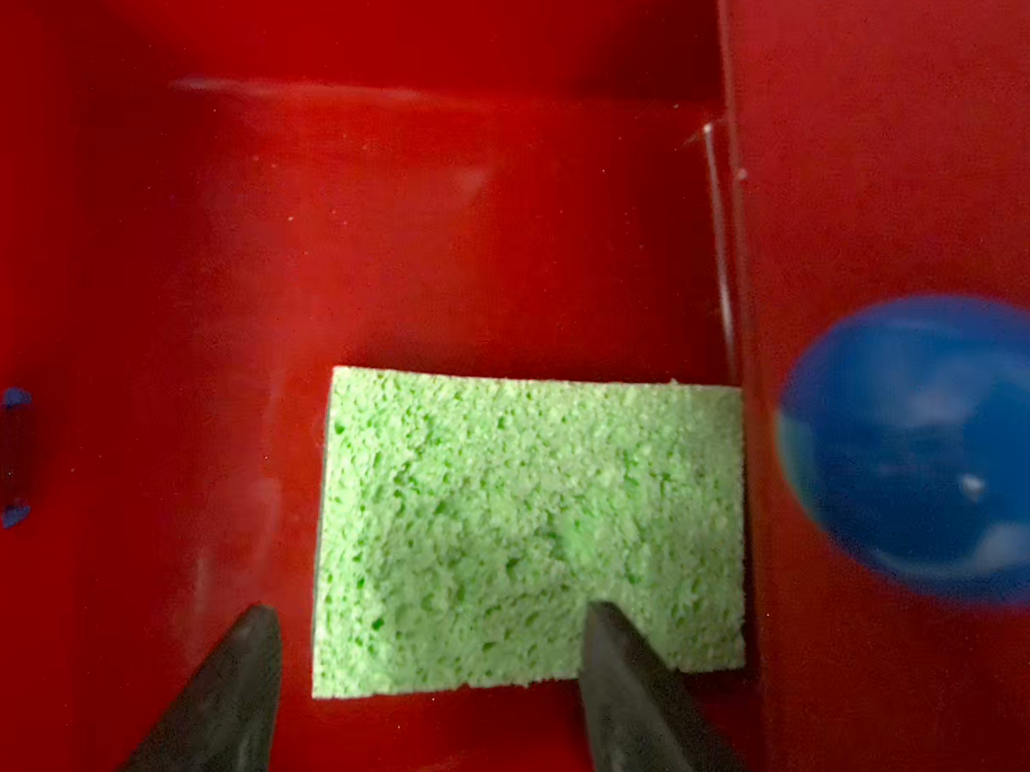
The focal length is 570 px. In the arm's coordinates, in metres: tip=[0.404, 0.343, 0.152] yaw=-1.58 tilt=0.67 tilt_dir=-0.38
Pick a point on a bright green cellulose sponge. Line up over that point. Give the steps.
Bright green cellulose sponge: at (512, 497)
Spot straight below the gripper: (393, 570)
Error right in the image ≈ 0.029 m
Error up in the image ≈ 0.014 m
Image right, in the arm's axes = (cos(yaw), sin(yaw)) = (cos(-1.58), sin(-1.58)) = (-0.009, -1.000)
Image up, in the arm's axes = (-sin(yaw), cos(yaw)) = (1.000, -0.009)
Move = error right · image right + error up · image up = 0.029 · (-0.009, -1.000) + 0.014 · (1.000, -0.009) = (0.014, -0.029) m
Goal = tip + move = (0.404, 0.343) + (0.014, -0.029) = (0.418, 0.314) m
Distance to move = √(0.014² + (-0.029)²) = 0.032 m
Lined up before moving (within 0.02 m)? 0.032 ≥ 0.02, so no
